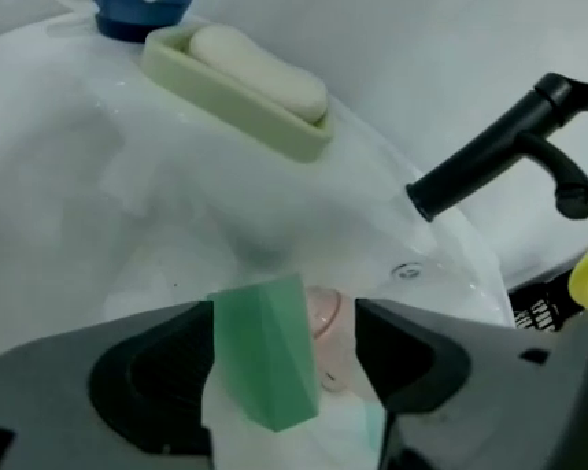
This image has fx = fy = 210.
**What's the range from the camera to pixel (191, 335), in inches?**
2.6 in from the camera.

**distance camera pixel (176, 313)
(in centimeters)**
Somewhere near 6.9 cm.

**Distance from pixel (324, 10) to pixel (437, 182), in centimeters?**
Roughly 20.5 cm in a straight line.

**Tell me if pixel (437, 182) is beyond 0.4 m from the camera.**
No.

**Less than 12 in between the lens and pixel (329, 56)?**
Yes.

